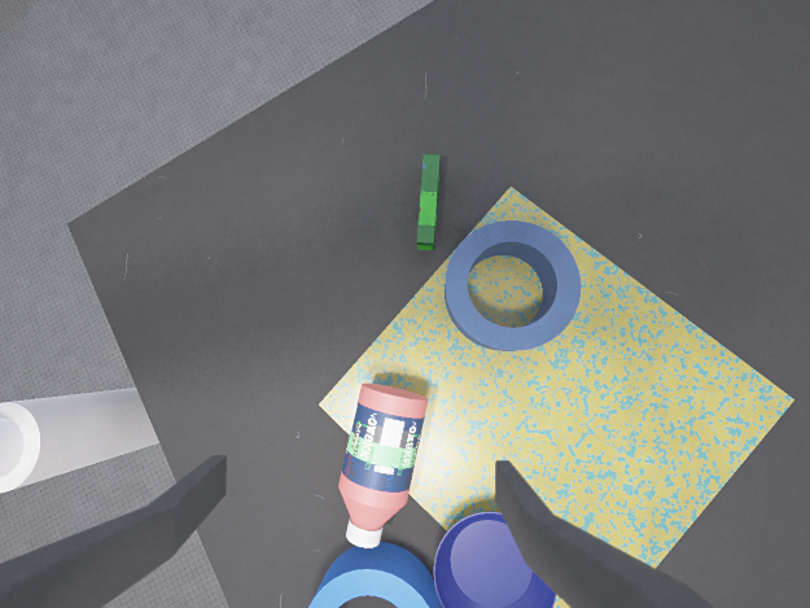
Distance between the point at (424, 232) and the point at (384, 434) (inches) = 7.4
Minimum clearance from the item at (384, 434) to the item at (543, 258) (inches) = 2.6
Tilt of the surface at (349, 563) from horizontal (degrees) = 90
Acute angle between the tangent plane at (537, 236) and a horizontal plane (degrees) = 0
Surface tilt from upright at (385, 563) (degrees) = 0
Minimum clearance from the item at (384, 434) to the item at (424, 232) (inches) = 5.6
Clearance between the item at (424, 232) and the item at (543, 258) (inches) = 0.9
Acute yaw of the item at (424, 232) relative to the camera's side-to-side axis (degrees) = 86
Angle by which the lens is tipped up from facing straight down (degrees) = 9
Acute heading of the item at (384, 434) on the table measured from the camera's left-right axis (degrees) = 78
